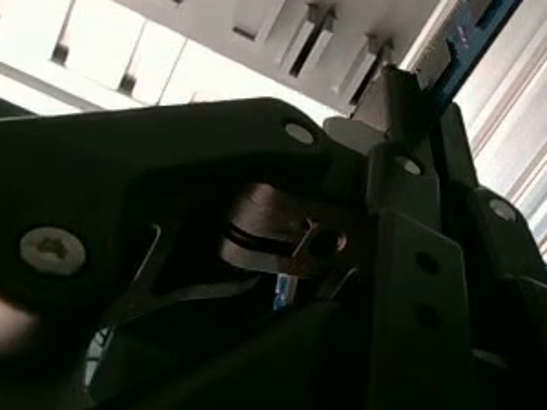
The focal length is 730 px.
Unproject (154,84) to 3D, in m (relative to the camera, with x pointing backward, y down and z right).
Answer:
(-0.426, -0.070, -0.068)

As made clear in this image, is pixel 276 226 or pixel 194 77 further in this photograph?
pixel 194 77

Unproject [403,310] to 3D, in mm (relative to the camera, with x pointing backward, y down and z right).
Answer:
(-86, 13, 16)

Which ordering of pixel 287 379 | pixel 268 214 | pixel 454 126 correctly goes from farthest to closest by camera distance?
pixel 454 126, pixel 268 214, pixel 287 379

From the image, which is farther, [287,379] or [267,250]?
[267,250]

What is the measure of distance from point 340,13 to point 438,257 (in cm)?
30.4

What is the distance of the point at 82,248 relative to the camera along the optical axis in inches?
3.18

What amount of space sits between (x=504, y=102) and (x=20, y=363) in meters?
0.371

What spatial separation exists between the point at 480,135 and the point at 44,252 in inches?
14.63

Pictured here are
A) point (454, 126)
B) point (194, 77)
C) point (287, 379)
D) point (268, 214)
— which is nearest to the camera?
point (287, 379)

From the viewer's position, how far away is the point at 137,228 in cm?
9.7

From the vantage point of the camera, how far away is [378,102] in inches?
6.06

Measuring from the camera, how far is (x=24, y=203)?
83 mm

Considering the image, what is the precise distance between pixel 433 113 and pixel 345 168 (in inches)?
1.52

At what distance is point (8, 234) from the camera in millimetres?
78

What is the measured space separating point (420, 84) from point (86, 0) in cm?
28.6

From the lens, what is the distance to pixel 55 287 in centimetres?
7.5

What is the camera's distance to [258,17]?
37.9 centimetres

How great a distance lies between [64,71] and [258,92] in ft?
0.365

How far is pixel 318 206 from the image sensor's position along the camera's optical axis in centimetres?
11.4

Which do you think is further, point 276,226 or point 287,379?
point 276,226

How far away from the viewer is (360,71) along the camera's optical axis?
0.376 metres

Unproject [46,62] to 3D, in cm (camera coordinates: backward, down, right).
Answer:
(-42.6, -8.1, -12.8)
